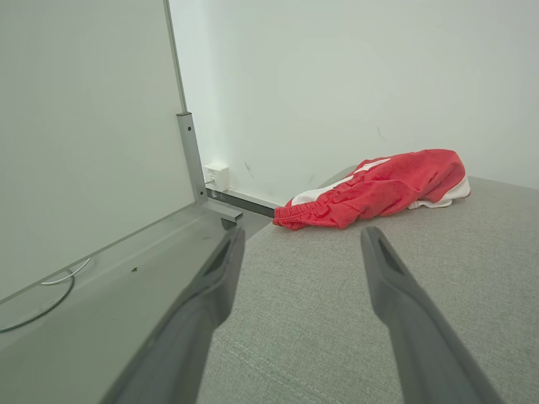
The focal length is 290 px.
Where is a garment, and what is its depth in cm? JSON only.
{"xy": [412, 180], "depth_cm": 38.5}
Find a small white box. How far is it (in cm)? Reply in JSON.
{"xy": [215, 169], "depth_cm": 106.3}
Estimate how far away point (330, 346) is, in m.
0.248
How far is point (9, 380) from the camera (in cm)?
56.0
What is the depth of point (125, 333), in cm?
67.9
